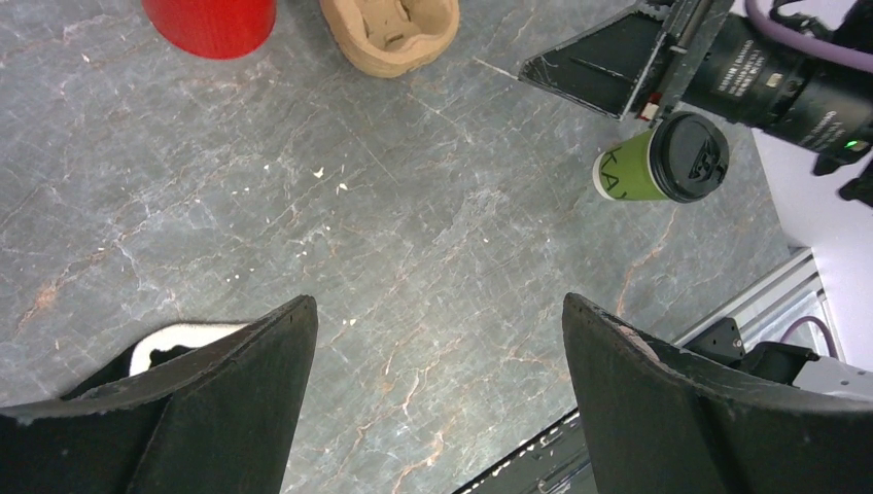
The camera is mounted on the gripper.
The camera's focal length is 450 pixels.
### What's the actual width across the cup at (665, 165), in centimeters? Spell it out.
Eight centimetres

### Determine whether the black plastic lid is narrower than 4 centimetres. Yes or no?
No

### How far away does the cup at (665, 165) sit from the point where this was shot, in centimeters? Spell it out.
Forty-three centimetres

### Estimate the distance from the camera to the black plastic lid. Measure in centimeters. Spell it out.
Forty-three centimetres

